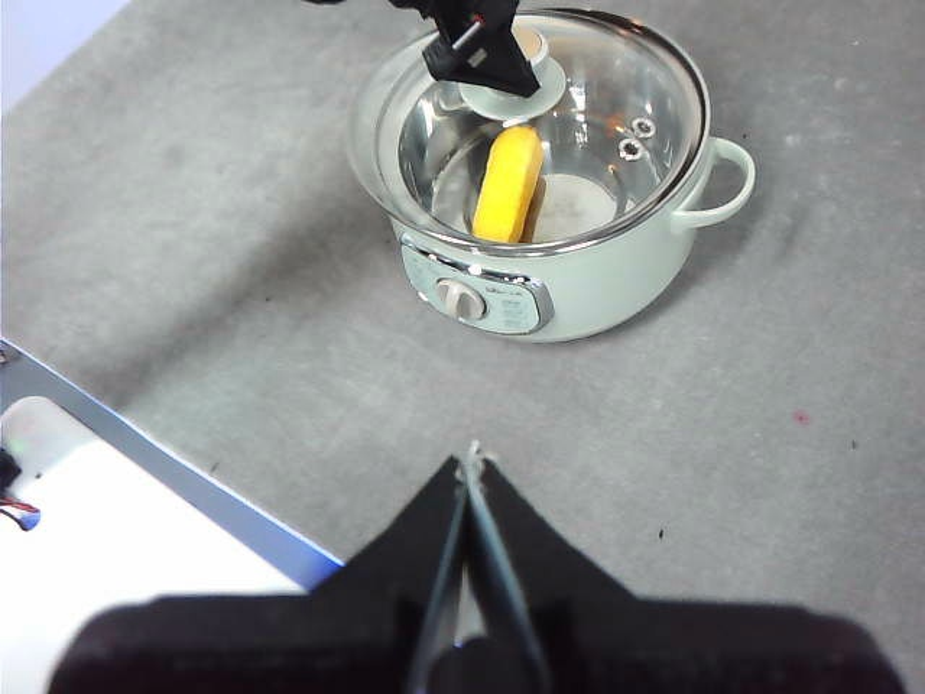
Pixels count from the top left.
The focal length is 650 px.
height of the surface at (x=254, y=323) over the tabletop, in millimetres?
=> 0 millimeters
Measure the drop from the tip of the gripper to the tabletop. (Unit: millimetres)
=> 343 millimeters
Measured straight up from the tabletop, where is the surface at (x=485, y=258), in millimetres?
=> 126 millimeters
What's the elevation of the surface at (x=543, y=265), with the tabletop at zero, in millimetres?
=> 122 millimeters
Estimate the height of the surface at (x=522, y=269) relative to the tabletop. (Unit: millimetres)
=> 120 millimeters
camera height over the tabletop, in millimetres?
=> 472 millimeters
